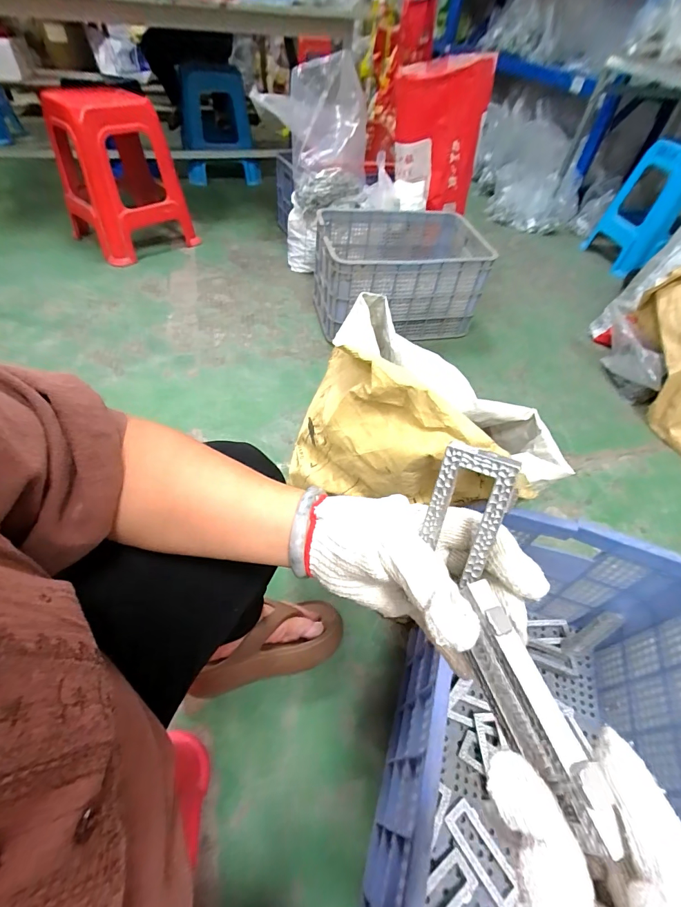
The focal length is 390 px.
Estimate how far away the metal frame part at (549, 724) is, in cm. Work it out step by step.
Endpoints: (464, 590), (623, 849)
True span ≈ 15.0 cm
Span in the image = sqrt((623 - 464)^2 + (849 - 590)^2) = 304 px
Depth = focal length * true span / span in the image = 390 * 15.0 / 304 = 19.2 cm
